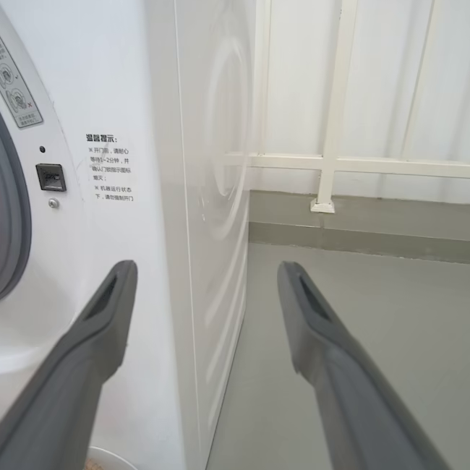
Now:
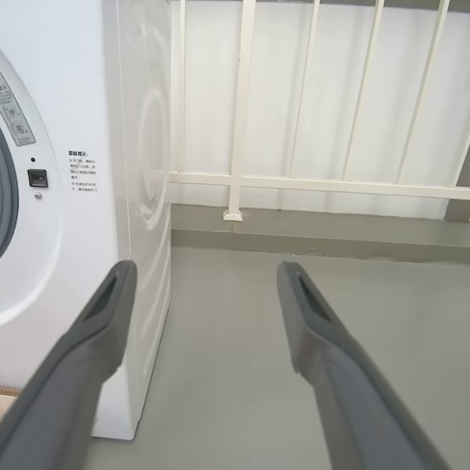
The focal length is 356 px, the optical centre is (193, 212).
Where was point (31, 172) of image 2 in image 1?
[41, 168]
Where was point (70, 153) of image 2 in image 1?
[89, 138]
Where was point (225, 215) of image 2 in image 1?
[313, 206]
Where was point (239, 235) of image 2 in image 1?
[331, 231]
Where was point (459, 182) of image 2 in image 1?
out of view
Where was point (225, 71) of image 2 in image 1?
[317, 26]
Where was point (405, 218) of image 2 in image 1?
out of view
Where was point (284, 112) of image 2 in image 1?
[394, 76]
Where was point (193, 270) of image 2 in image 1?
[272, 274]
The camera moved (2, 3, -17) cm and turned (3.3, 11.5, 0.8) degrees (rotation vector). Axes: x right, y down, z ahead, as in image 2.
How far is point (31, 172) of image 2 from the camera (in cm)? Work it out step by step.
Same point in image 1: (41, 168)
Lens distortion: small
With the camera's turn undone = (41, 168) rotated by (-3.3, -11.5, -0.8) degrees = (-52, 188)
Parallax in x = -52 − 31 = -83 px
Pixels from centre = -52 − 193 = -245 px
Depth = (focal length × move right − pixels from centre × move ahead) ÷ parallax = (356 × 2 − (-245) × (-17)) ÷ (-83) = (712 − 4165) ÷ (-83) = -3453 ÷ (-83) = 41.6 cm
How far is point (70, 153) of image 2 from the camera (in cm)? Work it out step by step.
Same point in image 1: (89, 138)
Lens distortion: small
With the camera's turn undone = (89, 138) rotated by (-3.3, -11.5, -0.8) degrees = (6, 156)
Parallax in x = 6 − 70 = -64 px
Pixels from centre = 6 − 193 = -187 px
Depth = (focal length × move right − pixels from centre × move ahead) ÷ parallax = (356 × 2 − (-187) × (-17)) ÷ (-64) = (712 − 3179) ÷ (-64) = -2467 ÷ (-64) = 38.5 cm
